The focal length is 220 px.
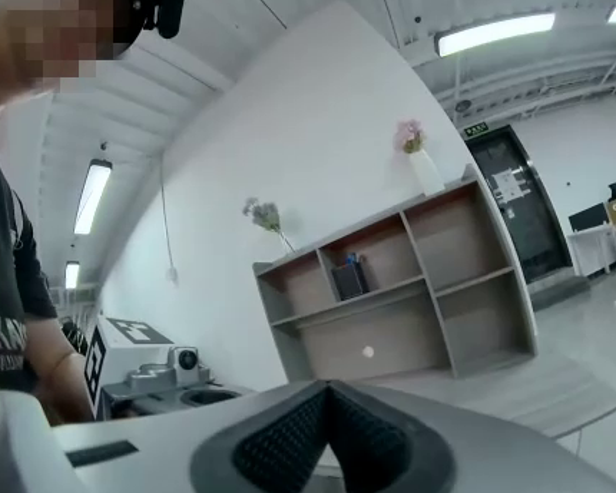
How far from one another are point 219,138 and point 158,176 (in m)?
0.807

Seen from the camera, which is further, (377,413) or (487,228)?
(487,228)

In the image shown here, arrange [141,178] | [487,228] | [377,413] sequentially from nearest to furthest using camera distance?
[377,413] → [487,228] → [141,178]

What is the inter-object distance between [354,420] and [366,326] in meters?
0.645

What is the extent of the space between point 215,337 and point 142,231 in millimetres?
1255

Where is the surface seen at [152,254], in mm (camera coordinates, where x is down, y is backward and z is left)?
(31, -1497, 1190)

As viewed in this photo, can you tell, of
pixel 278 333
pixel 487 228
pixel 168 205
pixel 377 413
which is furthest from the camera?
pixel 168 205

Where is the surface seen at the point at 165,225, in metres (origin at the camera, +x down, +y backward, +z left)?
(-0.165, -1.406, 0.997)

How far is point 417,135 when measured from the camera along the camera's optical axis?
0.567 m

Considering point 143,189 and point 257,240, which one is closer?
point 257,240

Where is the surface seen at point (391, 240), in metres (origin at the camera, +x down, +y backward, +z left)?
(-0.024, -0.659, -0.265)

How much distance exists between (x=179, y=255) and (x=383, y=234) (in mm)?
1205

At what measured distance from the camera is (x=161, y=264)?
4.609 ft

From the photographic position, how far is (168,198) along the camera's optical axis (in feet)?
4.682

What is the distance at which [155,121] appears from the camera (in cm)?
136.4

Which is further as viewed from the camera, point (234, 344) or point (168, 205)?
point (168, 205)

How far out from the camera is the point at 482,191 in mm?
481

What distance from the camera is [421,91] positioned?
66.2 cm

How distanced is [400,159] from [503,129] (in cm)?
293.6

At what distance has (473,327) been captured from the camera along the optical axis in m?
0.493

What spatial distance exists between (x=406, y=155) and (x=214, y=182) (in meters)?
0.960

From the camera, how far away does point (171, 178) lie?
56.74 inches

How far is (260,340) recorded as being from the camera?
88.9cm
